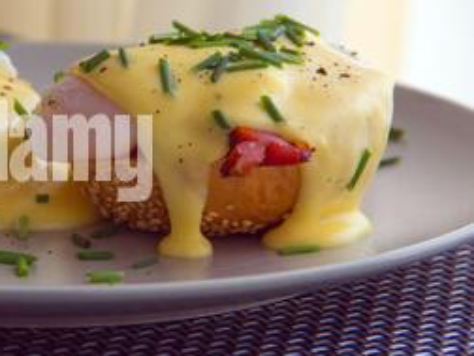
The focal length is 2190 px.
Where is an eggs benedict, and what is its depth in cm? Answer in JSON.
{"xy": [239, 132], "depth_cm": 69.5}
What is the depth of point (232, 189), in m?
0.712
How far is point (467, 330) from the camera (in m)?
0.684
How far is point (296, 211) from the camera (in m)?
0.716
